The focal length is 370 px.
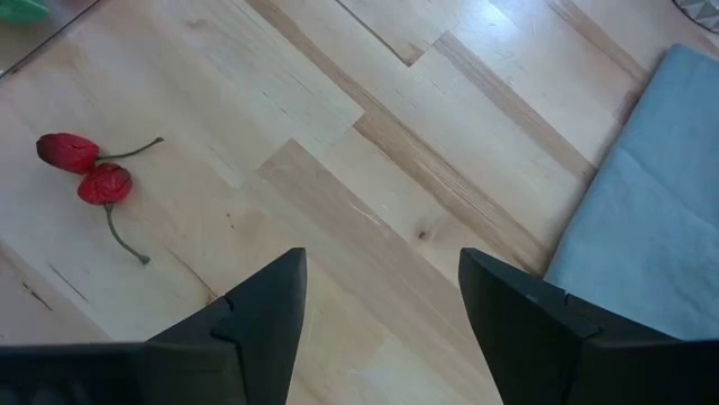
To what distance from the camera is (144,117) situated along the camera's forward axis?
194mm

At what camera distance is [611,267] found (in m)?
0.224

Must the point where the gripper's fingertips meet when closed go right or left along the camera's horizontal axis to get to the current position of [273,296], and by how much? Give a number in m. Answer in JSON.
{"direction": "left", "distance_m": 0.027}

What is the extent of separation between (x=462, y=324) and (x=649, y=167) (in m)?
0.173

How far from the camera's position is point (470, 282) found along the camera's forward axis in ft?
0.327

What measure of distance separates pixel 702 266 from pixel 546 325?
0.259 meters

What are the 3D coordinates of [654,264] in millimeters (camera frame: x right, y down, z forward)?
(191, 41, 232)

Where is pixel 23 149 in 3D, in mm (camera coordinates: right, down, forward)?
(-165, -25, 179)

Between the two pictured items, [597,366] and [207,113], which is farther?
[207,113]

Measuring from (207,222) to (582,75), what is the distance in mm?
272

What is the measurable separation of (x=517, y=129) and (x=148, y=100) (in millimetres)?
224

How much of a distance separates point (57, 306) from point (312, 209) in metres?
0.128

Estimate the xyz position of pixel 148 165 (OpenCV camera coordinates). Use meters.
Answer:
(-0.109, -0.018, 0.189)

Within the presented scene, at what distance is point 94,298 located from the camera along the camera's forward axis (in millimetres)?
172

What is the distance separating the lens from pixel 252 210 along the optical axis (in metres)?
0.196

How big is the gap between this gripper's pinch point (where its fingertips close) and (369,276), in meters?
0.096

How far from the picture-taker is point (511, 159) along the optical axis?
23.6 cm

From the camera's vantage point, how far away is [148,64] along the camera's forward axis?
20.0 centimetres

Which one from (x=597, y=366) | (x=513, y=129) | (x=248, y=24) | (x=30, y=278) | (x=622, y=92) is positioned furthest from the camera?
(x=622, y=92)

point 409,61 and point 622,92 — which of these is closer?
point 409,61

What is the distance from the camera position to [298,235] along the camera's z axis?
0.198 m

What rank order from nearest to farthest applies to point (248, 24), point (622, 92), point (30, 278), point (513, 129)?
point (30, 278) → point (248, 24) → point (513, 129) → point (622, 92)

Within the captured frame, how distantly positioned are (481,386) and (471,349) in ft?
0.067

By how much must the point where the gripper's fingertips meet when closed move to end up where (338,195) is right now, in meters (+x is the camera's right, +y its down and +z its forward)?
(-0.021, -0.022, 0.099)

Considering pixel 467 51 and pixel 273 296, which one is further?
pixel 467 51

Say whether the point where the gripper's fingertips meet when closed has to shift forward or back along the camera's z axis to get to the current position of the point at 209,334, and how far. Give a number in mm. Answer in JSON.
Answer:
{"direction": "back", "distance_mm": 51}

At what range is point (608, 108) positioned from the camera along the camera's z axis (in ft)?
0.861
